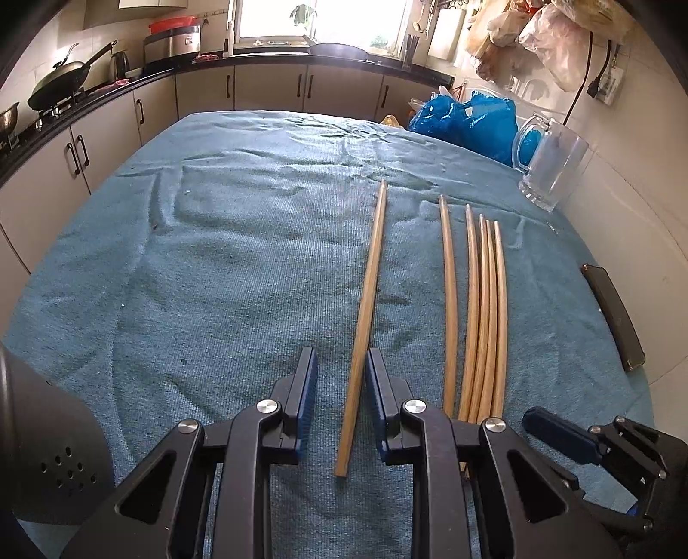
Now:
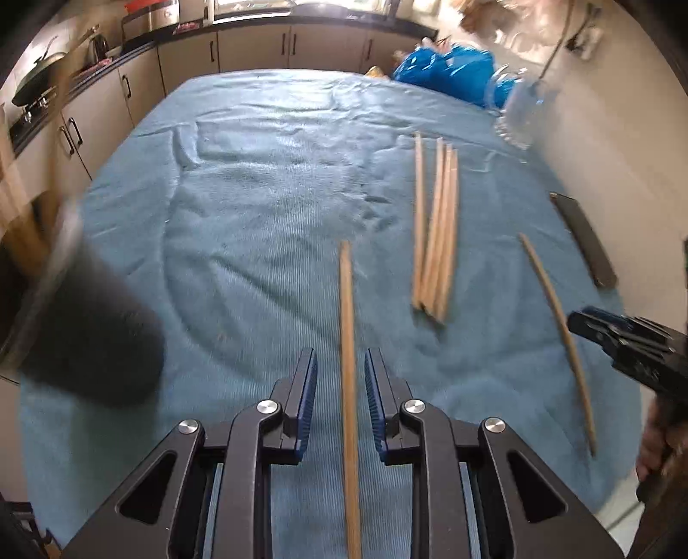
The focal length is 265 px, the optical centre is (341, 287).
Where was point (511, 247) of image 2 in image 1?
[549, 351]
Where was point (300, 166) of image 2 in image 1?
[296, 243]
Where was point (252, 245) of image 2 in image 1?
[218, 366]
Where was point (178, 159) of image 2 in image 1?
[151, 215]
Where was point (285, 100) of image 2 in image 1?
[289, 148]
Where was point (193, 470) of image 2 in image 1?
on the gripper
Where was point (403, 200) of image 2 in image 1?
[427, 299]
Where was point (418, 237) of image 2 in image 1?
[446, 357]
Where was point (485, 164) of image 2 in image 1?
[516, 237]
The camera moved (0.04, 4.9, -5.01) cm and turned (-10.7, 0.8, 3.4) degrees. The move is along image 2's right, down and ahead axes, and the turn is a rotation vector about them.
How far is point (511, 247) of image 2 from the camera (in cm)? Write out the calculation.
In image 1: (549, 351)
Lens distortion: too large to triangulate
Estimated depth ≈ 21.6 cm
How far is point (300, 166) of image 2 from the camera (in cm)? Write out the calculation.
In image 1: (296, 243)
Lens distortion: too large to triangulate
Estimated depth ≈ 21.8 cm
